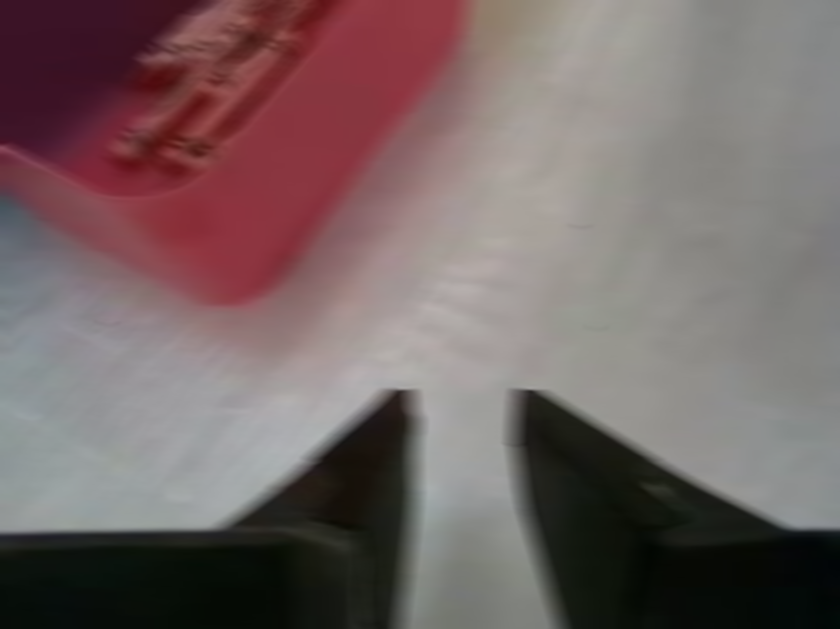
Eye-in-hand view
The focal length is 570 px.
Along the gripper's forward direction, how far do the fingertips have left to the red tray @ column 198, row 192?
3.9 cm
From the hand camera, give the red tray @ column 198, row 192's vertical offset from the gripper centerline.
up 3.9 cm
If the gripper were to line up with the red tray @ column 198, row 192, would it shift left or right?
left
